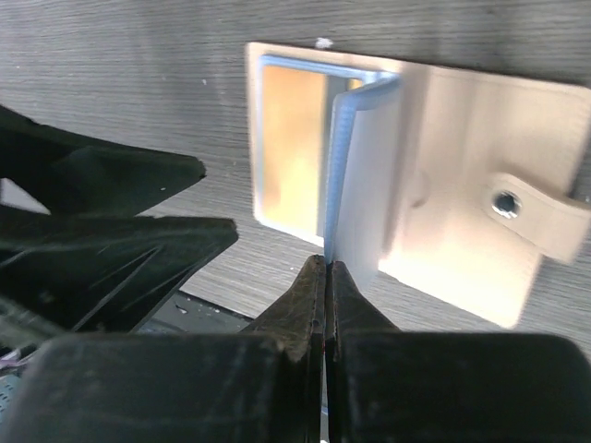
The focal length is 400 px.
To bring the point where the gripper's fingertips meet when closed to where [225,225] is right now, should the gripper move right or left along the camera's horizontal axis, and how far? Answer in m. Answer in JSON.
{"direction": "left", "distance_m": 0.045}

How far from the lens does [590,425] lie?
28 millimetres

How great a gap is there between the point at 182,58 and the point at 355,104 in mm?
153

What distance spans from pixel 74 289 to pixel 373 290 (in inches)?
5.87

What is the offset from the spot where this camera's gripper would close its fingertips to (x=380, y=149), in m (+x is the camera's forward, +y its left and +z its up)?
(0.012, -0.023, 0.047)

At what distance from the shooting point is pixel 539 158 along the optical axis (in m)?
0.15

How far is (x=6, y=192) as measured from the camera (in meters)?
0.20

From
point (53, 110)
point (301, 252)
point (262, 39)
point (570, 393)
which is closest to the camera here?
point (570, 393)

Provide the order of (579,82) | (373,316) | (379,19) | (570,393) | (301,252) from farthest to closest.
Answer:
(301,252), (379,19), (579,82), (373,316), (570,393)

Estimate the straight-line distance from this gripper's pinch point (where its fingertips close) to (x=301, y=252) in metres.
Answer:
0.10

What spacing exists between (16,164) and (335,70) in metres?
0.15

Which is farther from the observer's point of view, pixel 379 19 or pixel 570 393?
pixel 379 19

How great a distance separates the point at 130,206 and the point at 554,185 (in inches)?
8.24

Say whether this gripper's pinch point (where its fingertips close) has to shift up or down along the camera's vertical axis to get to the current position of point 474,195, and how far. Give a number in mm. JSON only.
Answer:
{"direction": "up", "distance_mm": 29}

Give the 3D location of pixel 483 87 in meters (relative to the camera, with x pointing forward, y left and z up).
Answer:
(0.152, -0.075, 0.054)

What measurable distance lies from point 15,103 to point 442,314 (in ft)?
1.31

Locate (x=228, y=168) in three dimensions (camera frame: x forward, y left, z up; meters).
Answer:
(0.257, 0.041, 0.033)

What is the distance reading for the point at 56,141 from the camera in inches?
7.64

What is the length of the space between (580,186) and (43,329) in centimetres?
21.6

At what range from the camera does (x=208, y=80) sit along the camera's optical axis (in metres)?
0.24

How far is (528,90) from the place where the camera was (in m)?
0.14

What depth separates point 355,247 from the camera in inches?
6.31

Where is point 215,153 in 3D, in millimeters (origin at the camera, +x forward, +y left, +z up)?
(259, 50, 43)

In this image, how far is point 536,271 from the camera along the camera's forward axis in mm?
166

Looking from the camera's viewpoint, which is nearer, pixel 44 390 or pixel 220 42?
pixel 44 390

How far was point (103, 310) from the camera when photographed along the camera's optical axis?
182 mm

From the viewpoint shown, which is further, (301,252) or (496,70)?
(301,252)
